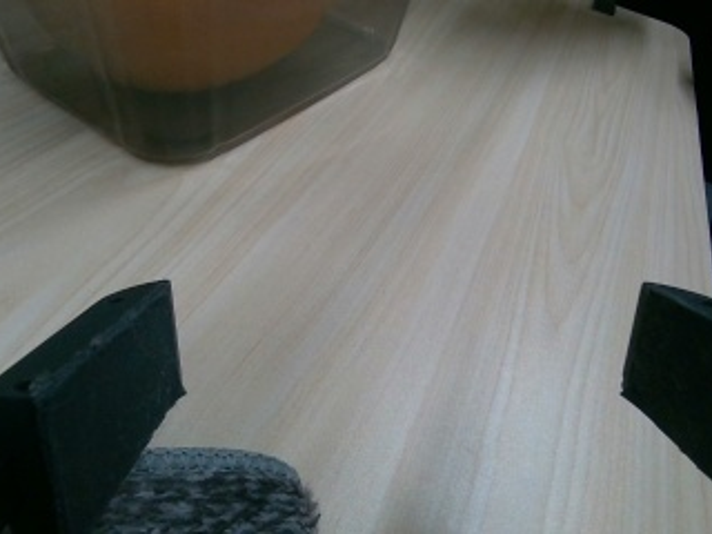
distance camera to pixel [83, 110] - 8.4 inches
excess range of pixel [354, 72] relative to pixel [292, 194] - 2.7 inches
Euclidean distance pixel [323, 194] to pixel [45, 52] - 5.1 inches
